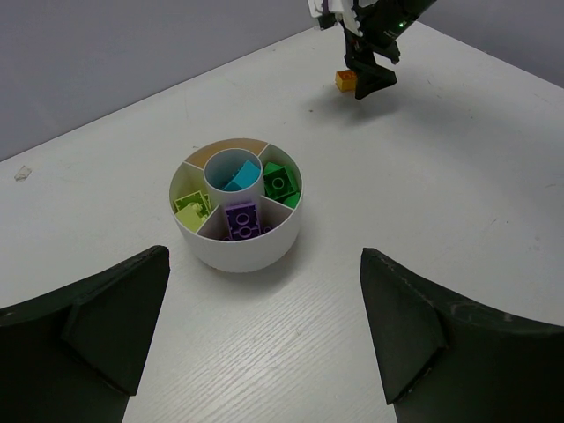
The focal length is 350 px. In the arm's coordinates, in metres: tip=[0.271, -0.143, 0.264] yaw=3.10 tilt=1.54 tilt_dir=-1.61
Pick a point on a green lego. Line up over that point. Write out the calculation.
Green lego: at (280, 185)
Where the gripper would land: (276, 382)
Gap right in the picture ≈ 0.005 m
Gap up in the picture ≈ 0.197 m
Picture right, in the arm's axes = (cos(yaw), sin(yaw)) = (cos(3.10), sin(3.10)) = (-0.999, 0.042)
Picture up, in the arm's axes = (-sin(yaw), cos(yaw)) = (-0.042, -0.999)
Move = gap right * picture right + gap up * picture up = 0.005 * (-0.999, 0.042) + 0.197 * (-0.042, -0.999) = (-0.013, -0.197) m
Goal = tip + move = (0.271, -0.143) + (-0.013, -0.197) = (0.258, -0.340) m
Distance to move = sqrt((-0.013)^2 + (-0.197)^2) = 0.197 m
Lined up to begin with (within 0.02 m)? 0.197 >= 0.02, so no
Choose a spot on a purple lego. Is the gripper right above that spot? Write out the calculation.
Purple lego: at (241, 216)
Where the gripper would land: (276, 382)
Gap right in the picture ≈ -0.035 m
Gap up in the picture ≈ 0.140 m
Picture right, in the arm's axes = (cos(yaw), sin(yaw)) = (cos(3.10), sin(3.10)) = (-0.999, 0.042)
Picture up, in the arm's axes = (-sin(yaw), cos(yaw)) = (-0.042, -0.999)
Move = gap right * picture right + gap up * picture up = -0.035 * (-0.999, 0.042) + 0.140 * (-0.042, -0.999) = (0.029, -0.141) m
Goal = tip + move = (0.271, -0.143) + (0.029, -0.141) = (0.300, -0.284) m
Distance to move = sqrt(0.029^2 + (-0.141)^2) = 0.144 m
Lined up (within 0.02 m)? 0.144 >= 0.02, so no
